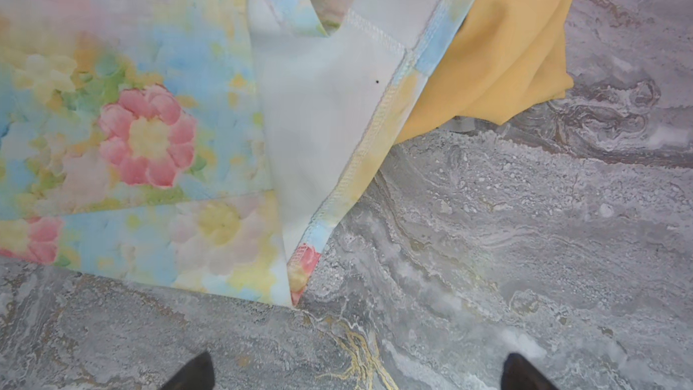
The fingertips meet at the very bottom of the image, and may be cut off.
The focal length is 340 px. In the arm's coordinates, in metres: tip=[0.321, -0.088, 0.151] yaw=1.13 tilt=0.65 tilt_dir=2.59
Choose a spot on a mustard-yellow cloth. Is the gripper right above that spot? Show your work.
Mustard-yellow cloth: pixel (502, 68)
Going straight down, the gripper lands at: (337, 299)
Offset right in the image: about 0.096 m
Offset up in the image: about 0.130 m
Image right, in the arm's axes = (cos(yaw), sin(yaw)) = (cos(1.13), sin(1.13)) = (0.427, 0.904)
Image up, in the arm's axes = (-sin(yaw), cos(yaw)) = (-0.904, 0.427)
Move = offset right * image right + offset up * image up = 0.096 * (0.427, 0.904) + 0.130 * (-0.904, 0.427) = (-0.077, 0.142) m
Target = tip + move = (0.321, -0.088) + (-0.077, 0.142) = (0.244, 0.054) m
Distance to move = sqrt((-0.077)^2 + 0.142^2) = 0.162 m
Lined up (within 0.02 m)? 0.162 >= 0.02, so no
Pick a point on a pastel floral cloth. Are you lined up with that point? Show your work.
Pastel floral cloth: pixel (73, 135)
Going straight down, the gripper lands at: (337, 299)
Offset right in the image: about -0.132 m
Offset up in the image: about 0.085 m
Image right, in the arm's axes = (cos(yaw), sin(yaw)) = (cos(1.13), sin(1.13)) = (0.427, 0.904)
Image up, in the arm's axes = (-sin(yaw), cos(yaw)) = (-0.904, 0.427)
Move = offset right * image right + offset up * image up = -0.132 * (0.427, 0.904) + 0.085 * (-0.904, 0.427) = (-0.133, -0.083) m
Target = tip + move = (0.321, -0.088) + (-0.133, -0.083) = (0.188, -0.171) m
Distance to move = sqrt((-0.133)^2 + (-0.083)^2) = 0.157 m
Lined up (within 0.02 m)? 0.157 >= 0.02, so no
